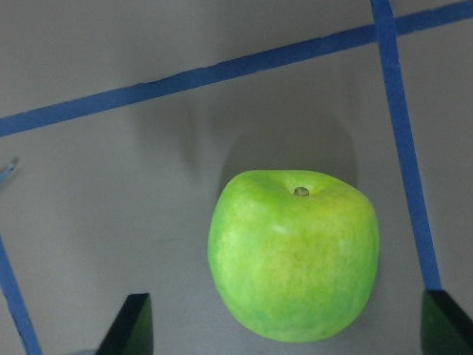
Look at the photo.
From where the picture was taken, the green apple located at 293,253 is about 0.182 m away.
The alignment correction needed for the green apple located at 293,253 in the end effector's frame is 0.005 m to the right and 0.010 m up.
